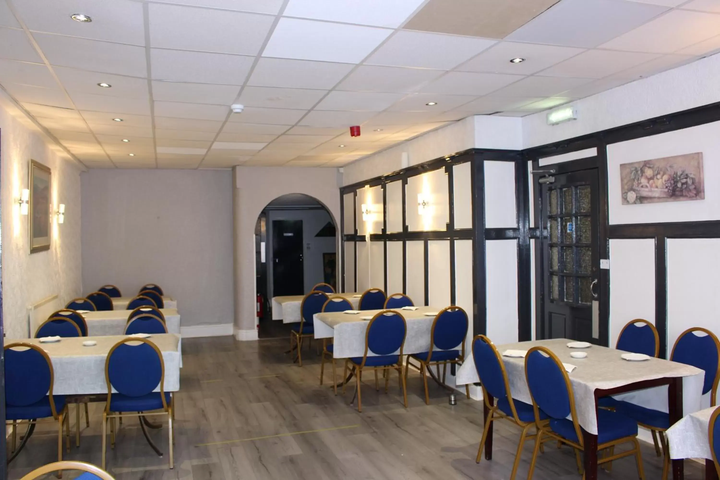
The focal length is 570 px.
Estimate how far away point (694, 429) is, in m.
2.84
